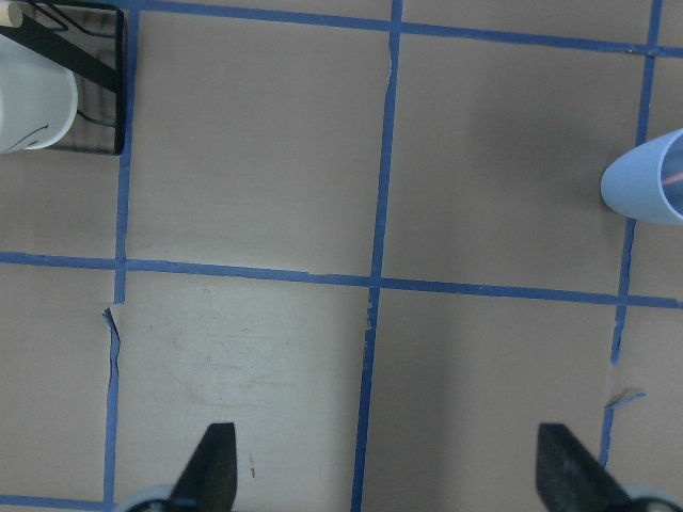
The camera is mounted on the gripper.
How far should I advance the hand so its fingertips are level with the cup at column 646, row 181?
Approximately 24.2 centimeters
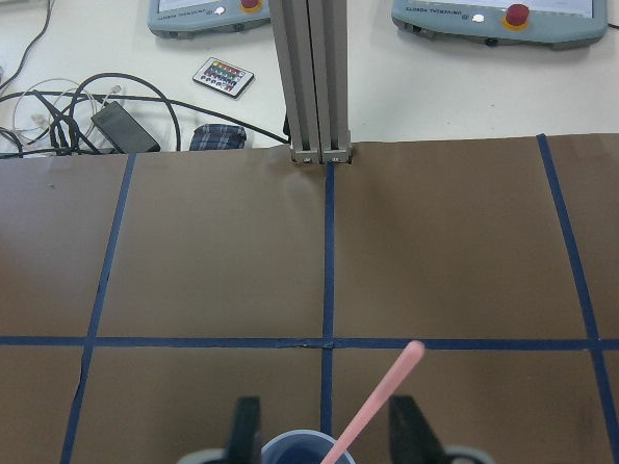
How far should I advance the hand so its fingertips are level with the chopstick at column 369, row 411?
Approximately 6.2 centimeters
